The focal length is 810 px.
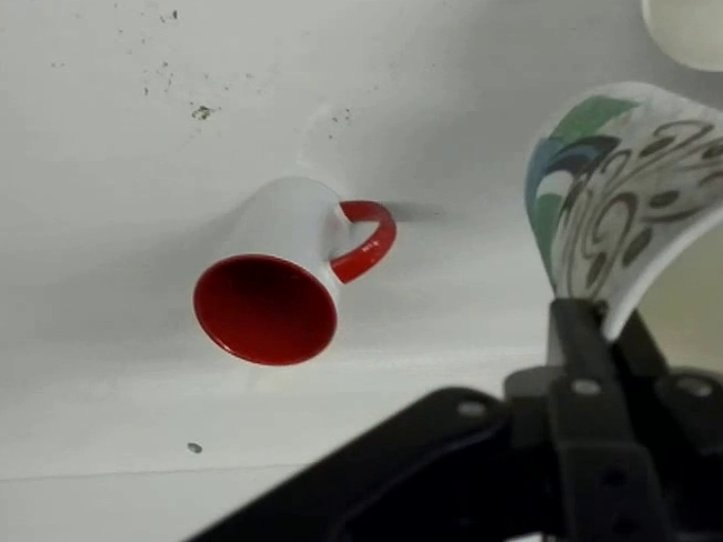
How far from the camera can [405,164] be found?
1.797ft

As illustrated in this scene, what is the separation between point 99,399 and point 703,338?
0.606 m

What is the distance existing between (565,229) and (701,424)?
0.084 m

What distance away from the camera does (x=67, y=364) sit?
2.308ft

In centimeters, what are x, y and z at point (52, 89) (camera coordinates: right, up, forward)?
(-19.9, 11.8, 55.3)

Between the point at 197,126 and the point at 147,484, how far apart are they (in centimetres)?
37.1

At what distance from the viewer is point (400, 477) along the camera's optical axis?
105mm

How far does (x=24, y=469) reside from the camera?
79.3 centimetres

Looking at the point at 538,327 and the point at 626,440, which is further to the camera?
the point at 538,327

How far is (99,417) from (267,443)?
14.7 cm

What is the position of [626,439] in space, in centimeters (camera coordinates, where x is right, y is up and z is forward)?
(3.6, -2.3, 10.7)

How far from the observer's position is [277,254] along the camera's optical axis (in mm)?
477

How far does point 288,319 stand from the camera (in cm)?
53.1

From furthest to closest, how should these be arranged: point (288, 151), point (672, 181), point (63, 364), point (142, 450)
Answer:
1. point (142, 450)
2. point (63, 364)
3. point (288, 151)
4. point (672, 181)

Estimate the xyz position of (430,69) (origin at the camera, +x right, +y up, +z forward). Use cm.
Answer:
(4.3, 12.5, 50.6)

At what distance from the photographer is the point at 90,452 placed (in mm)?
766

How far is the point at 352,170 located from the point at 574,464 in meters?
0.468

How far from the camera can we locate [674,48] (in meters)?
0.371

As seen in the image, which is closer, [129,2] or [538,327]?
[129,2]

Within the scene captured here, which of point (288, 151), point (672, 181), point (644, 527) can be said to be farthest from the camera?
point (288, 151)

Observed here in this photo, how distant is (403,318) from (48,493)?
0.394 m

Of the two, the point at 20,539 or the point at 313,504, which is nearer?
the point at 313,504

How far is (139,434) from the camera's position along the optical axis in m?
0.743
